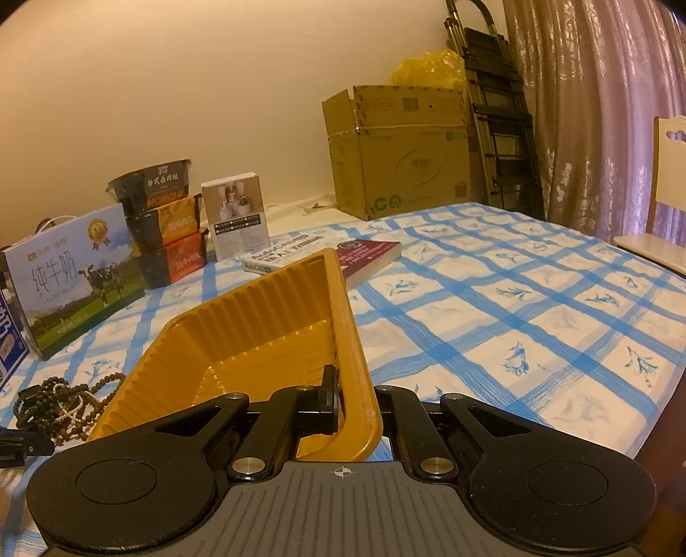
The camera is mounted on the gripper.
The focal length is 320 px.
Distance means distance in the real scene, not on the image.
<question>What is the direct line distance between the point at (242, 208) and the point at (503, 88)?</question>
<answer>Around 157.2 cm.</answer>
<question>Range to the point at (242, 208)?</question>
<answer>Around 68.3 cm.</answer>
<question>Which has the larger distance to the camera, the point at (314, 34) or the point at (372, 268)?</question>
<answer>The point at (314, 34).</answer>
